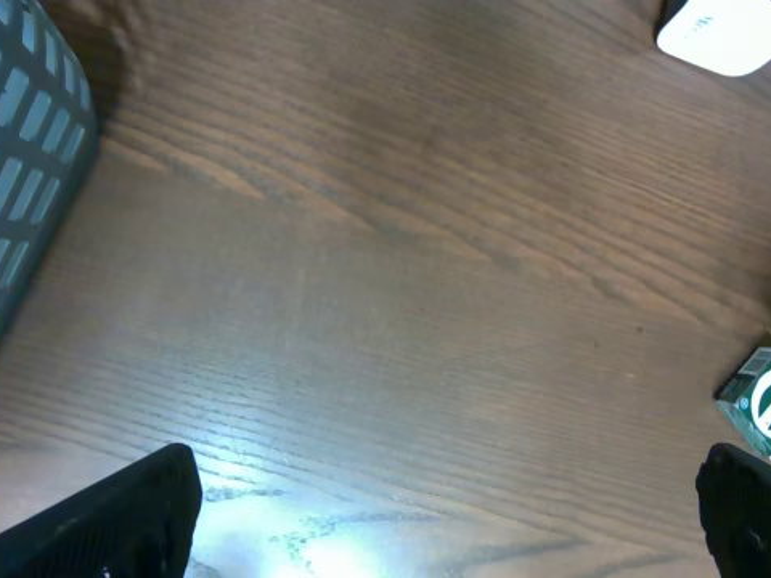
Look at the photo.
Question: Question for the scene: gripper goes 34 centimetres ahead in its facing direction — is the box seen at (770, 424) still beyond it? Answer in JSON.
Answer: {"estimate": false}

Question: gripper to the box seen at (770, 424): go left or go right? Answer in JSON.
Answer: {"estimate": "right"}

